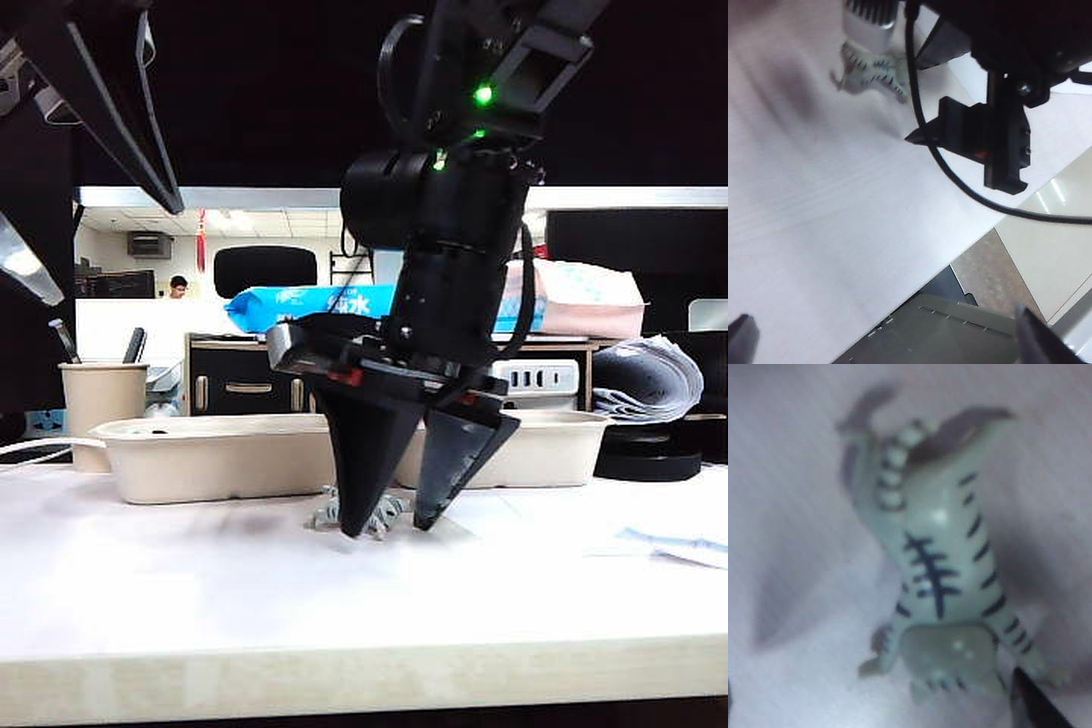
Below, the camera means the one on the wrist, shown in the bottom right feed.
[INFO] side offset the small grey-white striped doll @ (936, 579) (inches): right: 0.5
